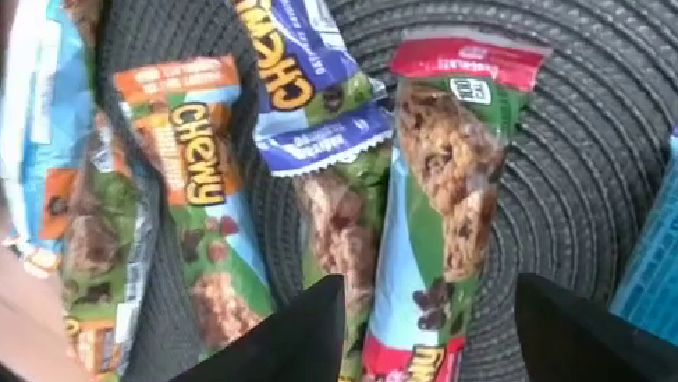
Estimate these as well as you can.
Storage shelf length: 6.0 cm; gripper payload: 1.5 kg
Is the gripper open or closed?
The gripper is open.
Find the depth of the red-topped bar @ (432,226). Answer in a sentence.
The red-topped bar @ (432,226) sits about 110 mm away.
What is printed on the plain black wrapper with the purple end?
The wrapper with the purple end isn't plain black; it is colourful and has yellow "Chewy" lettering.
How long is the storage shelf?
The storage shelf is 6.0 cm long.
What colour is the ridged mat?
Dark grey
